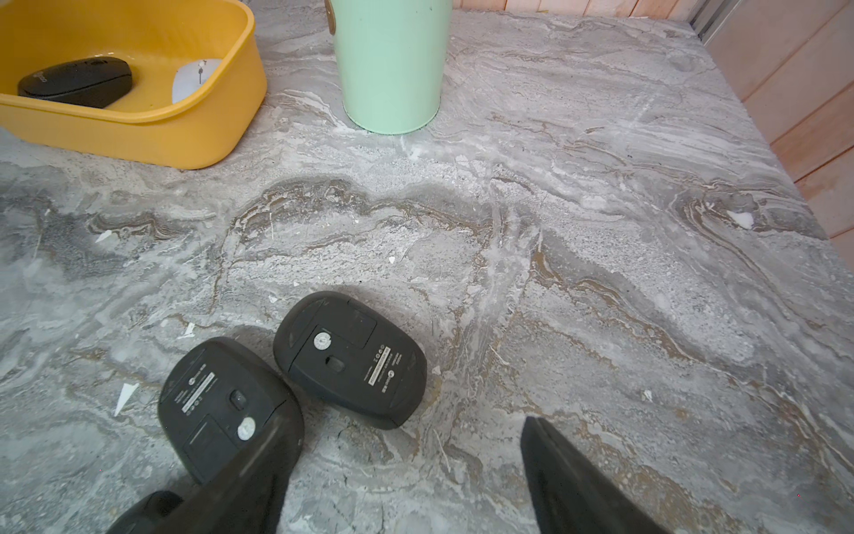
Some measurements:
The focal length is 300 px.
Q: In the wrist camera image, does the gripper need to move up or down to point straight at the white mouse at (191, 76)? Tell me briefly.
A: Up, in the camera frame.
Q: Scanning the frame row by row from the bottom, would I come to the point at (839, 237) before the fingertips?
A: No.
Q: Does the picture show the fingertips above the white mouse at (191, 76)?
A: No.
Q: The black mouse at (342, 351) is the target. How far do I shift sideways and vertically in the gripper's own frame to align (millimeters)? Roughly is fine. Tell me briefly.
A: Move 43 mm left and 41 mm down.
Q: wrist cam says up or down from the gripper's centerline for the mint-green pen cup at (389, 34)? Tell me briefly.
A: Up, in the image.
